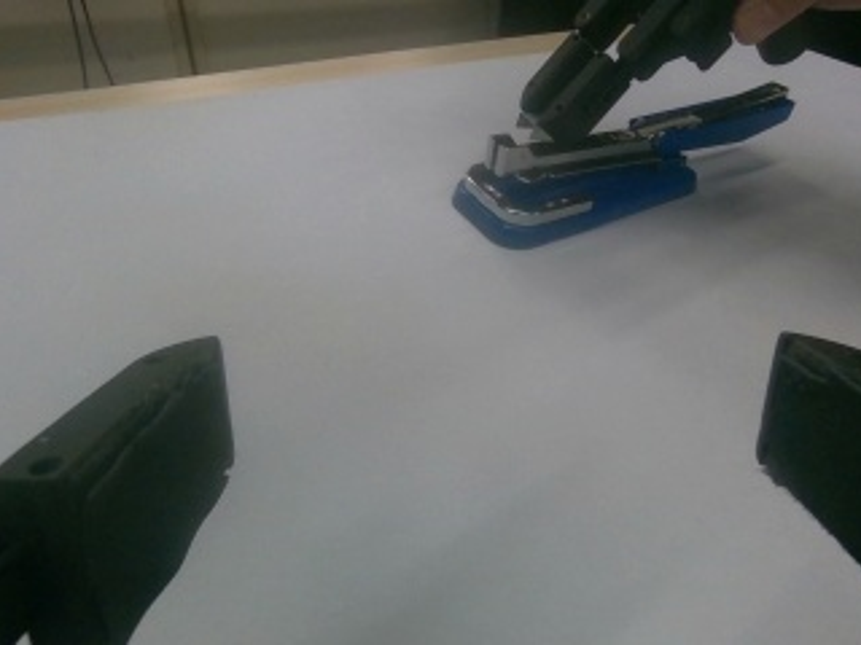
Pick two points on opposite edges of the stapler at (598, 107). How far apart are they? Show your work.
Physical size ≈ 9.9 cm
Endpoints: (555, 51), (670, 201)
Size in the image = √((670 − 555)² + (201 − 51)²) = 189 px
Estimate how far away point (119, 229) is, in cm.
26.2
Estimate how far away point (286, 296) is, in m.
0.236
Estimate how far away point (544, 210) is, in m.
0.270
